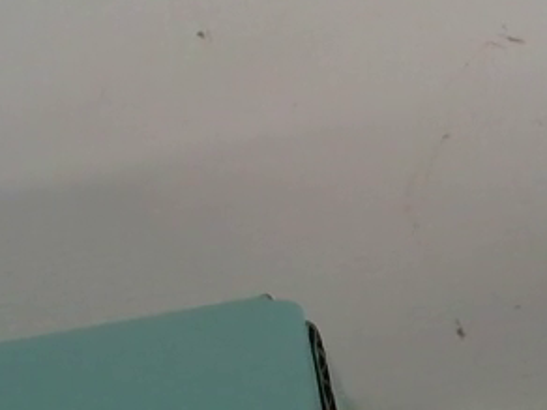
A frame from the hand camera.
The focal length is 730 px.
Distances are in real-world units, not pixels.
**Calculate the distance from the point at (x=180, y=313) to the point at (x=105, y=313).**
~12.2 cm

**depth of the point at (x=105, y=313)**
~21.4 cm

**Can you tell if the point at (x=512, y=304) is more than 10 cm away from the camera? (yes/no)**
yes

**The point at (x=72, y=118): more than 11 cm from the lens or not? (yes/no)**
yes

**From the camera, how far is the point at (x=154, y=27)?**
~24.6 cm

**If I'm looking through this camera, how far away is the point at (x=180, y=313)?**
~9.8 cm

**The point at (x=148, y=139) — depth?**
~23.2 cm

